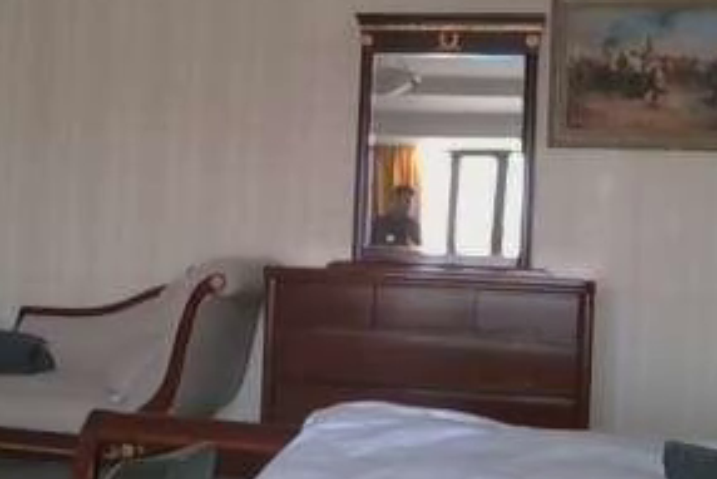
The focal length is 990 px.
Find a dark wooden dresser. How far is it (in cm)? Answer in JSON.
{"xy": [492, 342], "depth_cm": 326.3}
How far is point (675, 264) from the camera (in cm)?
358.8
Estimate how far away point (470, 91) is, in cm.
368.8
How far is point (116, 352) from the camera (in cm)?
382.0
